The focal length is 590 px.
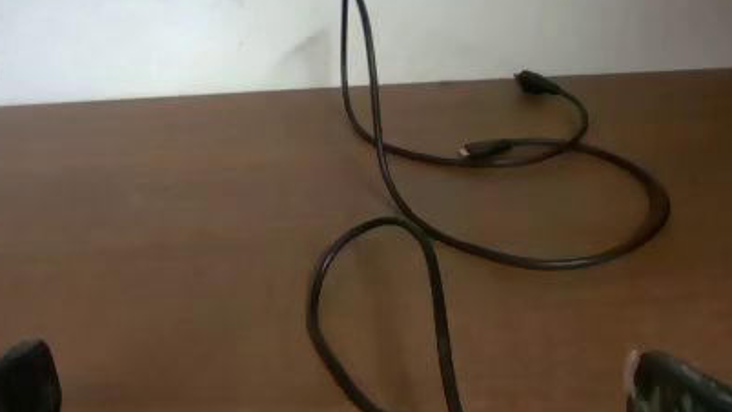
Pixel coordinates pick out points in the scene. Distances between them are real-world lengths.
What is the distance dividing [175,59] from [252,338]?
367 mm

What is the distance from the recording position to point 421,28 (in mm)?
590

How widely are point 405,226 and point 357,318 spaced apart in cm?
8.9

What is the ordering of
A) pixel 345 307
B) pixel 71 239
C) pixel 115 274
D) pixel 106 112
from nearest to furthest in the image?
pixel 345 307, pixel 115 274, pixel 71 239, pixel 106 112

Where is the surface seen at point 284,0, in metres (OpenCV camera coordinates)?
(-0.080, -0.202, 0.566)

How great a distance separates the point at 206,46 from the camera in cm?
58.7

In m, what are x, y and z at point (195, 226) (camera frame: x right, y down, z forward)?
(-0.121, 0.014, 0.420)

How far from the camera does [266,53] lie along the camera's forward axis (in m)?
0.595

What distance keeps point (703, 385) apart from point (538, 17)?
0.569 metres

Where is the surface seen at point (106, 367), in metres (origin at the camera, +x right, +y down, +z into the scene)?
(-0.139, 0.086, 0.317)

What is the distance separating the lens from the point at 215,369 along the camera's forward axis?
0.316 m

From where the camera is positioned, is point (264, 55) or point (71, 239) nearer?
point (71, 239)

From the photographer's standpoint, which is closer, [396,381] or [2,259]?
[396,381]

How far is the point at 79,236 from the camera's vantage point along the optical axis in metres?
0.416

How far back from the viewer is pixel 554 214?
0.420 metres

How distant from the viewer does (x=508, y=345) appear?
32.4cm

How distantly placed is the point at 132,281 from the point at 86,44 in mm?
323

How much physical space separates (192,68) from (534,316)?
0.429 m

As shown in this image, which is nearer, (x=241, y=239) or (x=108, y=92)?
(x=241, y=239)

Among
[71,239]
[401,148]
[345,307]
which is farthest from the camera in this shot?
[401,148]

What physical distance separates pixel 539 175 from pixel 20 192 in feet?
1.357

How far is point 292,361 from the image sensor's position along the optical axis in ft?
1.043

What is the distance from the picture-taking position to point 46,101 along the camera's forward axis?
0.609m
